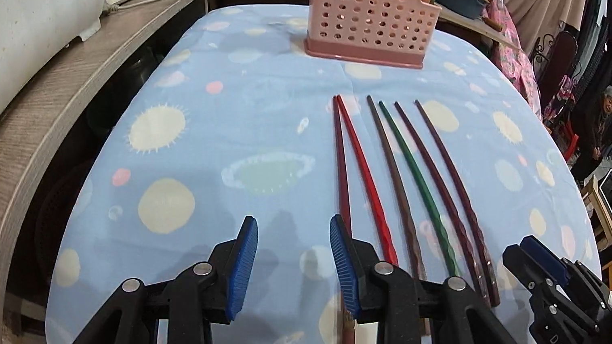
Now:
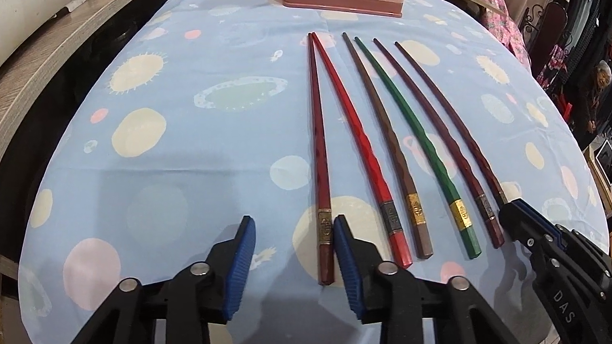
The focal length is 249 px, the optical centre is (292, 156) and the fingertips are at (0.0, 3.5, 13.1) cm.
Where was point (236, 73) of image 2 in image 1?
[263, 146]
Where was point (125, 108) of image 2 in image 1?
[148, 174]
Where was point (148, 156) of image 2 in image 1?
[178, 236]
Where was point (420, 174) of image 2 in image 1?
[432, 261]
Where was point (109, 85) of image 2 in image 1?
[128, 140]
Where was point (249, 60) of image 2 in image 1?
[275, 129]
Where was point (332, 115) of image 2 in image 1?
[357, 201]
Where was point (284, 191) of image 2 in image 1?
[312, 281]
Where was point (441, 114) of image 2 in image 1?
[455, 192]
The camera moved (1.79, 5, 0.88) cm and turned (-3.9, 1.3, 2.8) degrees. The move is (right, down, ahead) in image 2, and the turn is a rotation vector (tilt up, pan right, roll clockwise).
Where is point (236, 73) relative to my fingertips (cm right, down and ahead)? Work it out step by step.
Same point in image 1: (263, 146)
Lens distortion: too large to triangulate
Depth ≈ 20.4 cm
Right of the camera ≈ -4.9 cm
Down from the camera ≈ -7.2 cm
Offset = (right, down, depth) - fingertips = (-4.9, -7.2, 20.4) - (0.0, 3.5, 13.1) = (-4.9, -10.7, 7.3) cm
Would the fingertips close on that exact spot? no
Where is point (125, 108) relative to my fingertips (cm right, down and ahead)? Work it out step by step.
Same point in image 1: (148, 174)
Lens distortion: too large to triangulate
Depth ≈ 17.6 cm
Right of the camera ≈ -14.5 cm
Down from the camera ≈ -4.1 cm
Offset = (right, down, depth) - fingertips = (-14.5, -4.1, 17.6) - (0.0, 3.5, 13.1) = (-14.5, -7.6, 4.5) cm
Would the fingertips close on that exact spot? no
